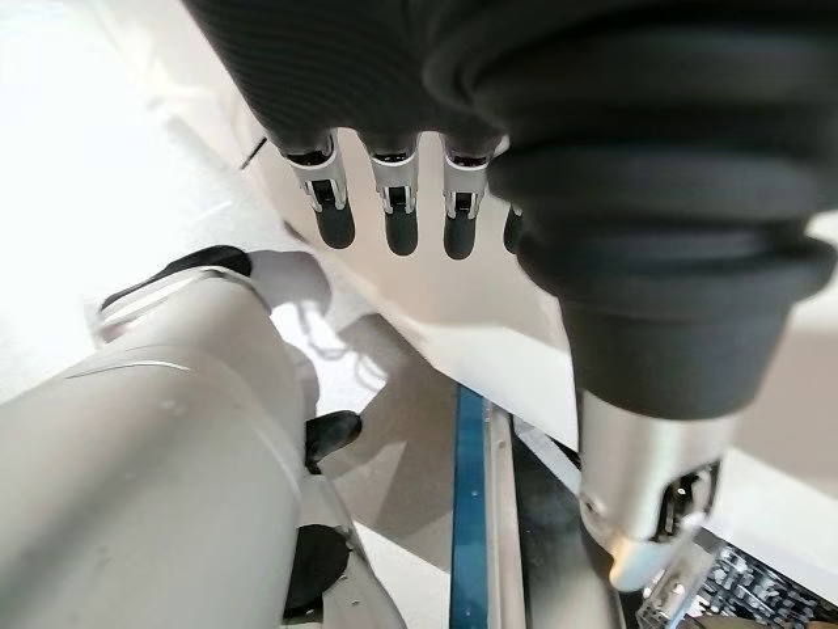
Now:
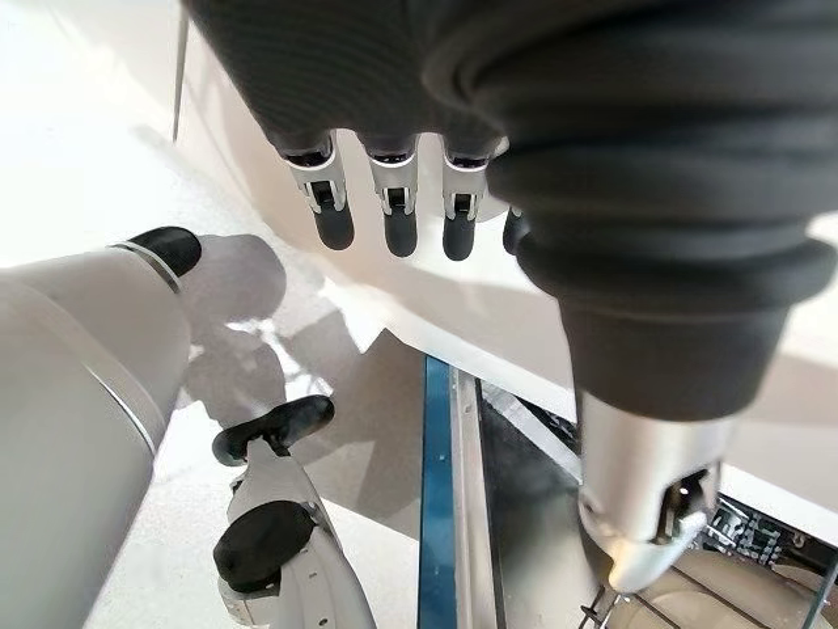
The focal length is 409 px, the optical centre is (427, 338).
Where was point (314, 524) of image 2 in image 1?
[349, 550]
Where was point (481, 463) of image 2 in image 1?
[513, 502]
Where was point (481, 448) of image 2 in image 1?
[513, 487]
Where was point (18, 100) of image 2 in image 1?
[92, 113]
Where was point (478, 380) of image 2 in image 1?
[510, 416]
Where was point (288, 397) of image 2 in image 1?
[320, 412]
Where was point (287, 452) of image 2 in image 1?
[317, 469]
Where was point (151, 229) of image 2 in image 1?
[206, 247]
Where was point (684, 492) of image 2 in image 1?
on the gripper
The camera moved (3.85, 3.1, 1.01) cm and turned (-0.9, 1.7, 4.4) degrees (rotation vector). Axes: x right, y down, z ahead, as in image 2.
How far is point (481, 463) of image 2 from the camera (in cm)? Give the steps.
Same point in image 1: (513, 502)
Lens distortion: small
With the camera's turn undone = (513, 502) rotated by (0.9, -1.7, -4.4) degrees = (512, 487)
Shift in x = 512 − 481 = 31 px
Pixels from centre = 512 − 427 = 85 px
Depth = (focal length × move right − pixels from centre × move ahead) / shift = (409 × 3.85 − 85 × 1.01) / 31 = (1574.65 − 85.85) / 31 = 1488.8 / 31 = 48.0 cm
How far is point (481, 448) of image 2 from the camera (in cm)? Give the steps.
Same point in image 1: (513, 487)
Lens distortion: small
With the camera's turn undone = (513, 487) rotated by (0.9, -1.7, -4.4) degrees = (511, 472)
Shift in x = 511 − 481 = 30 px
Pixels from centre = 511 − 427 = 84 px
Depth = (focal length × move right − pixels from centre × move ahead) / shift = (409 × 3.85 − 84 × 1.01) / 30 = (1574.65 − 84.84) / 30 = 1489.81 / 30 = 49.7 cm
